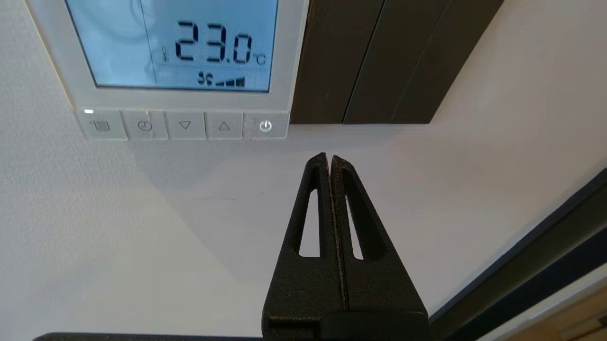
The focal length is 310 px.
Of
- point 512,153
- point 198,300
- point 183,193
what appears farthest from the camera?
point 198,300

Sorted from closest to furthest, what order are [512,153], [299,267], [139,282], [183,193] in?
[299,267], [183,193], [512,153], [139,282]

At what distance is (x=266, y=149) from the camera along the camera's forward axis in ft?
0.549

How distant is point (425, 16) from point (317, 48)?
0.147 ft

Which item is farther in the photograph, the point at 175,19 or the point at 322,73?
the point at 322,73

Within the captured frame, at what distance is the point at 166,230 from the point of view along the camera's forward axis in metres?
0.200

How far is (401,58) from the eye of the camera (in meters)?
0.133

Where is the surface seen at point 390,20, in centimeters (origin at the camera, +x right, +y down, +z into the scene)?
(3.4, -6.0, 11.9)

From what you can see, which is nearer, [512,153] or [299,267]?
[299,267]

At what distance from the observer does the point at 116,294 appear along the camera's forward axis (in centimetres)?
24.1

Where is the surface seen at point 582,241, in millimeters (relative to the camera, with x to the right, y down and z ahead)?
(456, 109, 499)

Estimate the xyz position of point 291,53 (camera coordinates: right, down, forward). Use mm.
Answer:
(-5, -45, 114)

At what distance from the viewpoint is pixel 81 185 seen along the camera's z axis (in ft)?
0.520

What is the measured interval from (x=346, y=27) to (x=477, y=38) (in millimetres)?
62

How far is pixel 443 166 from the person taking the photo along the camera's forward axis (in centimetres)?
21.2

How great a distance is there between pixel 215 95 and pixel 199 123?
0.015m

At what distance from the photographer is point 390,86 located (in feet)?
0.470

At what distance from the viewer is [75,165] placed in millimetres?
149

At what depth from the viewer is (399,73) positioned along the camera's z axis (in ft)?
0.455

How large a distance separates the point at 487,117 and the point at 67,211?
25.0 centimetres

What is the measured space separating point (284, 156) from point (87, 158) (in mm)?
98

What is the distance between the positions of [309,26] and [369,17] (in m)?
0.024

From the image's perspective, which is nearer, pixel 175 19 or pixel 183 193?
pixel 175 19
